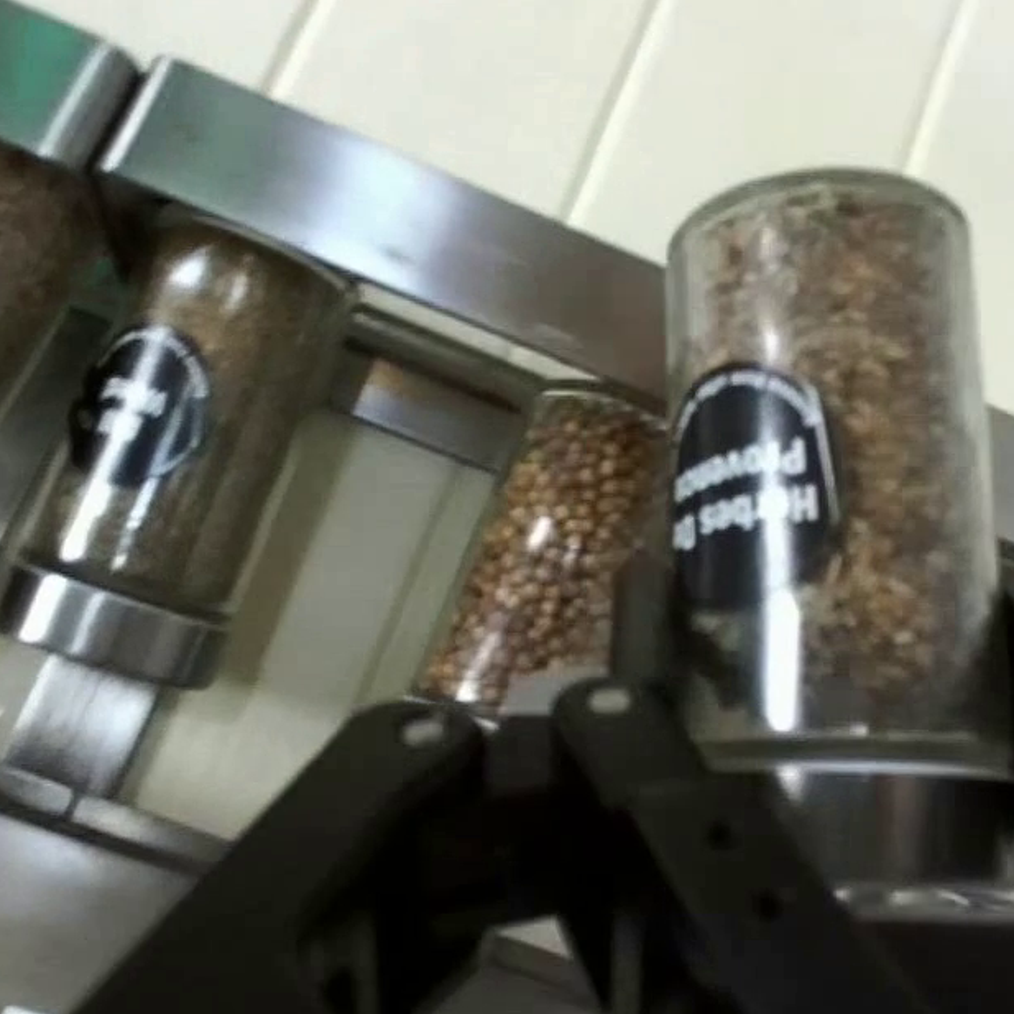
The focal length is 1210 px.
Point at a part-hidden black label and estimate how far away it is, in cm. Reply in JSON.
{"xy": [751, 516], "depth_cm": 14.4}
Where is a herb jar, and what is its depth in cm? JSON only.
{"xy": [830, 528], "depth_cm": 14.2}
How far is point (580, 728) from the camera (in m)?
0.12
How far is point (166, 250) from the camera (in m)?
0.23
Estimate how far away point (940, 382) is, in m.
0.15
